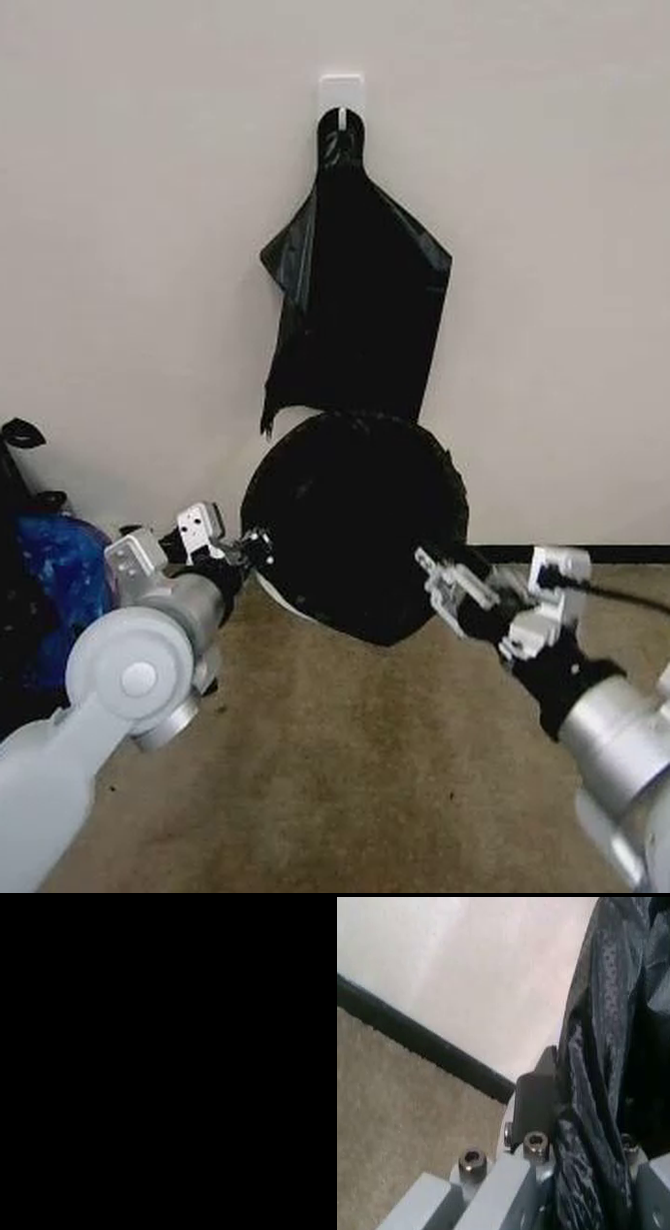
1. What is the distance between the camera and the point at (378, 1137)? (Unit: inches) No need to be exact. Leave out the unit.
18
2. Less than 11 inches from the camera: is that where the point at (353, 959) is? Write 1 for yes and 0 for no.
0
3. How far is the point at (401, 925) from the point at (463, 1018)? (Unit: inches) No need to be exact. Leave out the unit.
5
